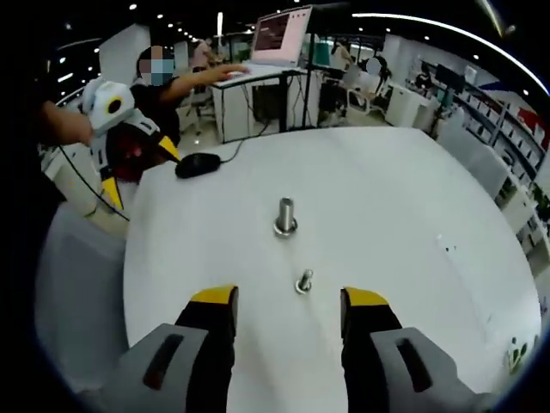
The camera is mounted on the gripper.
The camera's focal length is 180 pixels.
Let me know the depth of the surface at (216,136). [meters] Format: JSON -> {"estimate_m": 1.953}
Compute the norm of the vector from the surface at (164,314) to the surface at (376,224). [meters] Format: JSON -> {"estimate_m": 0.373}
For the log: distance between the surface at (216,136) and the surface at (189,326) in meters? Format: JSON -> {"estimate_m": 2.228}
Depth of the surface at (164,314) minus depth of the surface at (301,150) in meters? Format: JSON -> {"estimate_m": -0.249}
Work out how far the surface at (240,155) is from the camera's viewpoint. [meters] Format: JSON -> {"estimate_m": 0.418}
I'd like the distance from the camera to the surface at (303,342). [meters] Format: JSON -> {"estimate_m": 0.179}
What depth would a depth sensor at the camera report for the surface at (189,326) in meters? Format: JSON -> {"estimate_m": 0.064}
